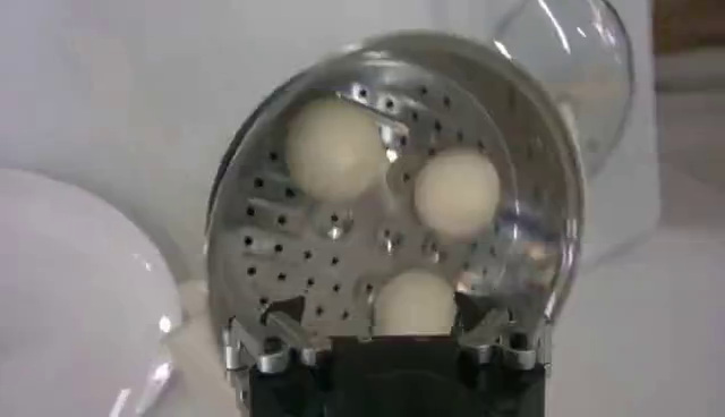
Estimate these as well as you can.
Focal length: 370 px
How far back from the lens is the tray at [305, 245]? (in meters) Digits only.
Answer:
0.309
How far back from the lens is point [318, 221]? (in meters) Digits only.
Answer:
0.309
How far back from the lens is point [443, 343]? (in meters) Digits only.
Answer:
0.131
How far back from the lens is point [526, 273]? (in meters) Digits only.
Answer:
0.350
How far back from the lens is point [114, 359]? (in meters) Digits only.
Answer:
0.398
How far back from the lens is point [373, 368]? (in meters) Digits only.
Answer:
0.122
